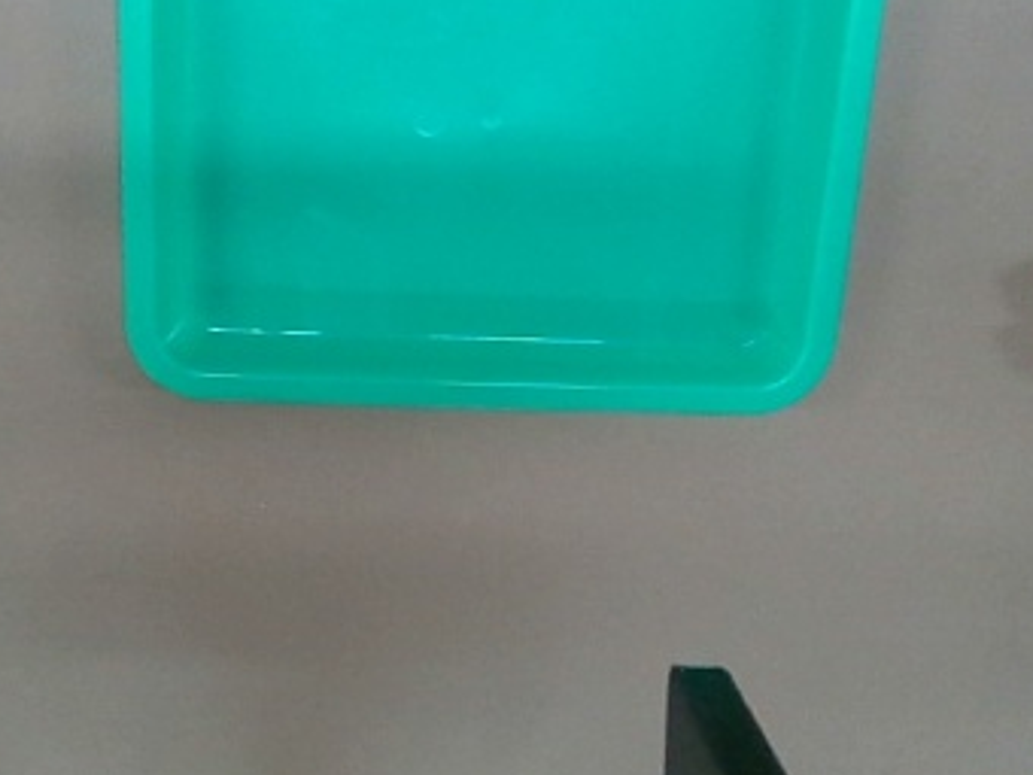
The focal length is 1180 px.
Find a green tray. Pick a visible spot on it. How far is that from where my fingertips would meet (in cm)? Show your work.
Where the fingertips would meet: at (324, 692), depth ≈ 16.4 cm
Green tray: at (493, 98), depth ≈ 54.5 cm
Ahead = object depth - fingertip depth = 54.5 - 16.4 = 38.1 cm
Right of the fingertips ≈ 5.4 cm
Down from the fingertips ≈ -13.1 cm
Distance = sqrt(ahead^2 + right^2 + down^2) = sqrt(38.1^2 + 5.4^2 + (-13.1)^2) = 40.6 cm
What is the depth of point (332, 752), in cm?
63.0
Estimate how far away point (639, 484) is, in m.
0.597
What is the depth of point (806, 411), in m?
0.591
